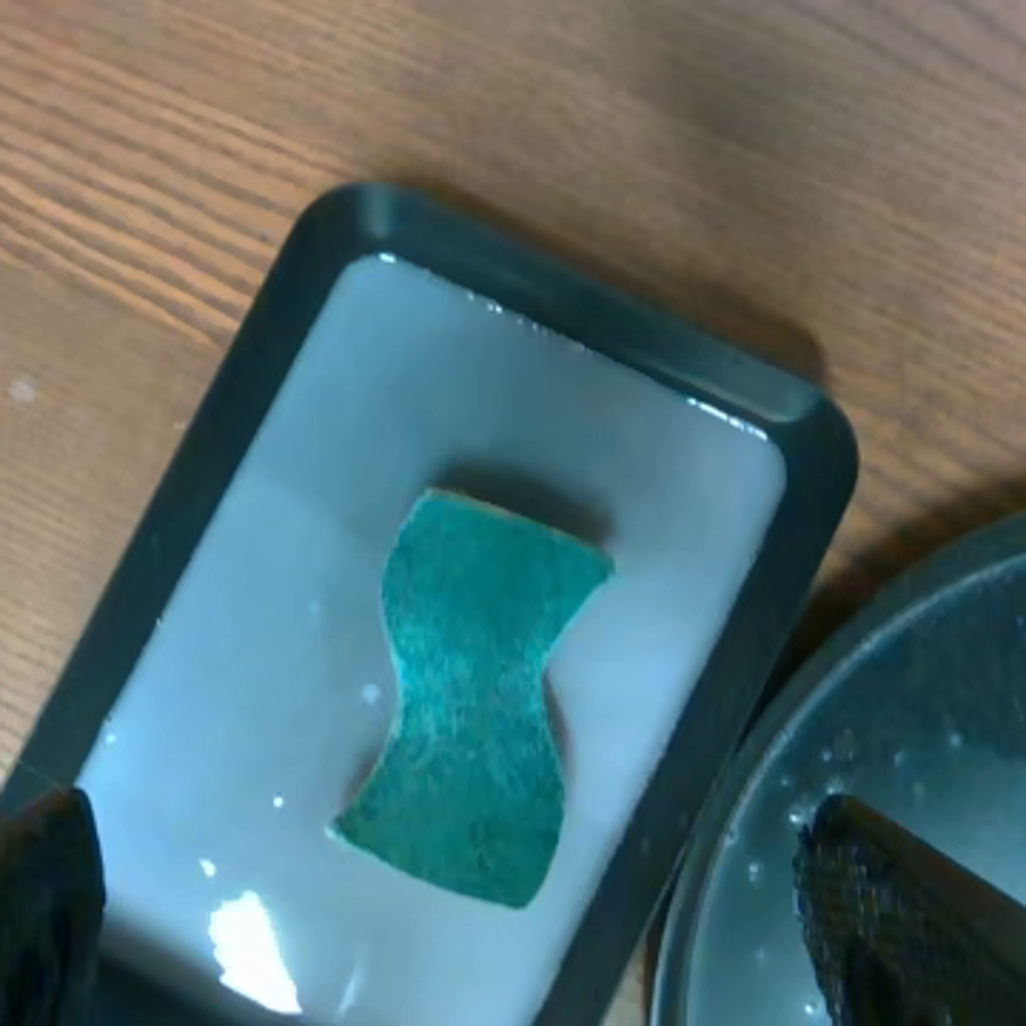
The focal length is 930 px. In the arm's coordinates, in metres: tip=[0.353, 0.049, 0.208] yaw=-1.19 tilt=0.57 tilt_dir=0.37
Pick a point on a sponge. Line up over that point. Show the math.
Sponge: at (454, 813)
Going straight down, the gripper lands at: (443, 692)
Error right in the picture ≈ 0.004 m
Error up in the picture ≈ -0.035 m
Picture right, in the arm's axes = (cos(yaw), sin(yaw)) = (cos(-1.19), sin(-1.19)) = (0.372, -0.928)
Picture up, in the arm's axes = (-sin(yaw), cos(yaw)) = (0.928, 0.372)
Move = error right × picture right + error up × picture up = 0.004 × (0.372, -0.928) + (-0.035) × (0.928, 0.372) = (-0.031, -0.017) m
New position = tip + move = (0.353, 0.049) + (-0.031, -0.017) = (0.322, 0.032) m
Length of the move = √((-0.031)² + (-0.017)²) = 0.035 m
Lined up to begin with (within 0.02 m)? 0.035 ≥ 0.02, so no
